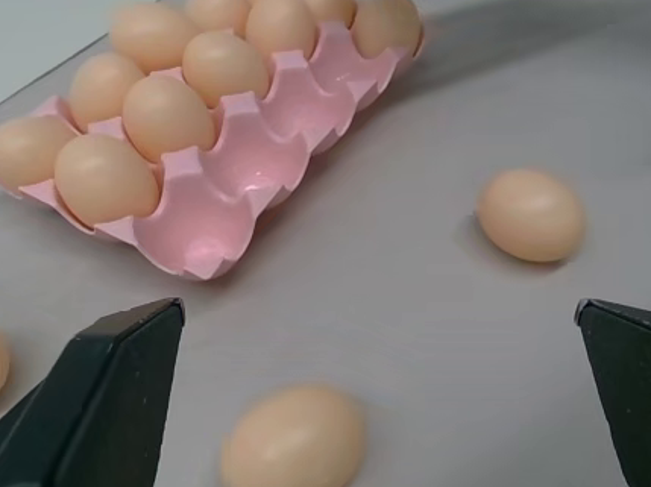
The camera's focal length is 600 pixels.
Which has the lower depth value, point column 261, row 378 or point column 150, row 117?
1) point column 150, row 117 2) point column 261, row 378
2
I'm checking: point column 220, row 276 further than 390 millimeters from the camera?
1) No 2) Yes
1
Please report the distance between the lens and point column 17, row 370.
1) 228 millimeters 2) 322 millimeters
1
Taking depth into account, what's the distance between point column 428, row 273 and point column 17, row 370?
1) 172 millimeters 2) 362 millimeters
1
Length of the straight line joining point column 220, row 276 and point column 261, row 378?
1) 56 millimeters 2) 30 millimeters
1
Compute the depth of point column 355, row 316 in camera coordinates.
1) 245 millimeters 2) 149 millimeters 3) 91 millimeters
1
